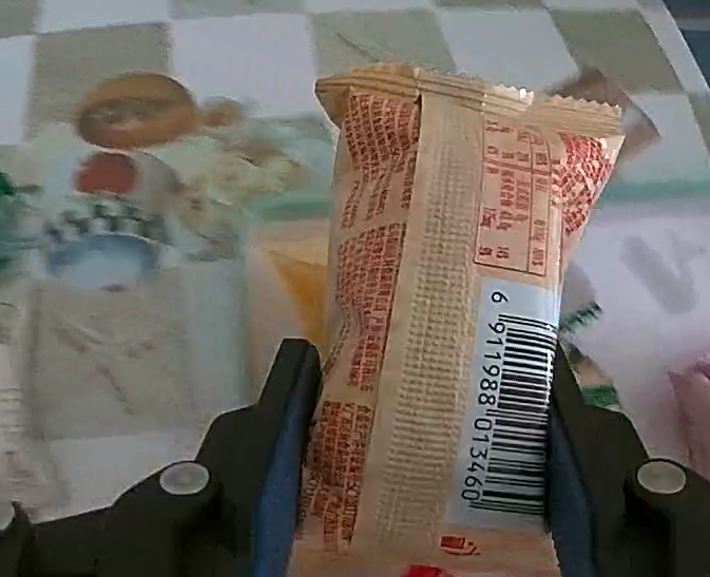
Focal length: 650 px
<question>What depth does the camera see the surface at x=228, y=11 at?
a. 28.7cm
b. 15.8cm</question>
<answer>a</answer>
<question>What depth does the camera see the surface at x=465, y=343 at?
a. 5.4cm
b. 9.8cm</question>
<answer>b</answer>
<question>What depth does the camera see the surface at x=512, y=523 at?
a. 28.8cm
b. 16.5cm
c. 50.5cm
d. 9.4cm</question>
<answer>d</answer>
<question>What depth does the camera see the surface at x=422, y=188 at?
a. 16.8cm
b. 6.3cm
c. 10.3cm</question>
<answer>c</answer>
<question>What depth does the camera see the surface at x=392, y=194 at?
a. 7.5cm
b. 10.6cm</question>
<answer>b</answer>
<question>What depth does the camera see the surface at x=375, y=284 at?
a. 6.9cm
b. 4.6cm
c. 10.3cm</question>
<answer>c</answer>
